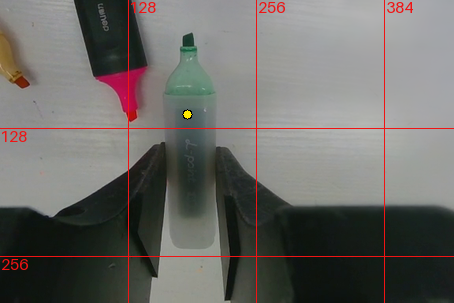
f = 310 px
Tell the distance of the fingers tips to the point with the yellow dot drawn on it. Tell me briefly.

Something like 25 mm.

